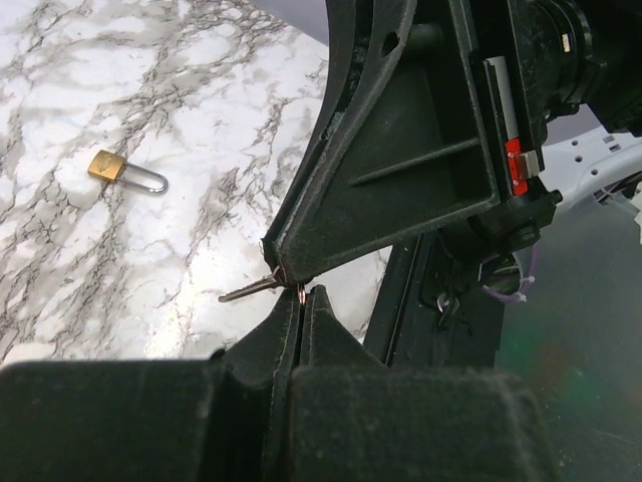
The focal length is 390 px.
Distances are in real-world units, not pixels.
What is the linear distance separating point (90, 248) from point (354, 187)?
0.32m

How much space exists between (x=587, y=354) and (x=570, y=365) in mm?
38

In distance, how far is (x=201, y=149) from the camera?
0.45 m

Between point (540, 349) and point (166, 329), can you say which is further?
point (540, 349)

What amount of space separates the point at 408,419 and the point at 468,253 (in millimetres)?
463

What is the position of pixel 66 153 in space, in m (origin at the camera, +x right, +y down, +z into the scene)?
(-0.261, -0.094, 0.394)

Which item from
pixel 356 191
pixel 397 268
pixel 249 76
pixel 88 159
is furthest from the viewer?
pixel 249 76

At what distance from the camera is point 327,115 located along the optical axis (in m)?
0.14

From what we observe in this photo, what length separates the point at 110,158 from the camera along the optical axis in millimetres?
395

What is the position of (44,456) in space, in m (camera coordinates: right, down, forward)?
(-0.021, 0.016, 0.030)

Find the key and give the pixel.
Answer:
(249,290)

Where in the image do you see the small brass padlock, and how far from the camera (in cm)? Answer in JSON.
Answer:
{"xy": [124, 171], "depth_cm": 40.5}

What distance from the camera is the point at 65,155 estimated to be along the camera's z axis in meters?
0.39

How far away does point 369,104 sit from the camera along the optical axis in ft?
0.41

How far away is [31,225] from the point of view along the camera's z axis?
0.35m

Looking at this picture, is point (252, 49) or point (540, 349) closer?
point (540, 349)

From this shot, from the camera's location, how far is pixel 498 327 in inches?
18.65

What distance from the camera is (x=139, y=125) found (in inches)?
17.24

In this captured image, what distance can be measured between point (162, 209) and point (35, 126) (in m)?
0.15
